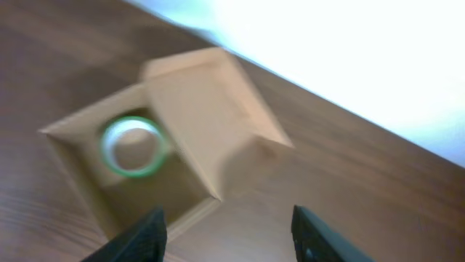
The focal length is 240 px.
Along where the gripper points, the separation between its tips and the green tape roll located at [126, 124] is 0.267 m.
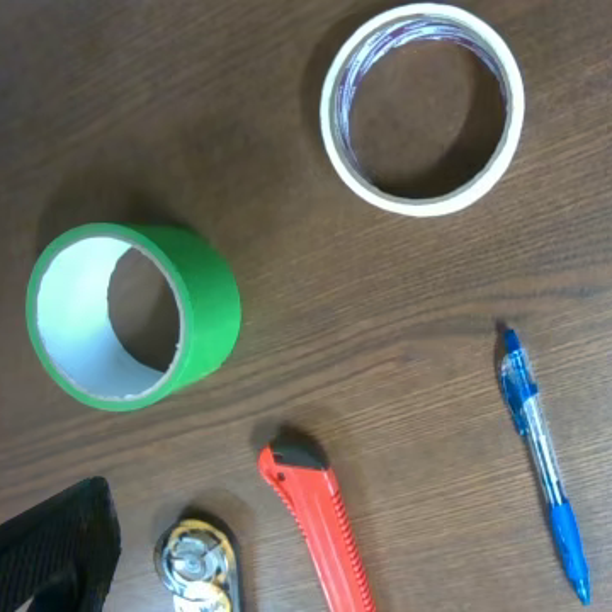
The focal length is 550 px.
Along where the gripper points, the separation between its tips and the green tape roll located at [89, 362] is 0.172 m.
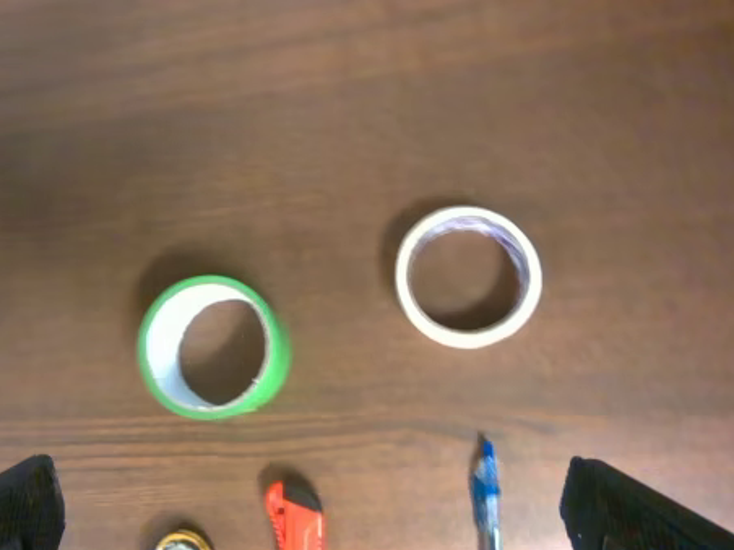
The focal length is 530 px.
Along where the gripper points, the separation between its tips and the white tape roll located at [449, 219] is 0.272 m.
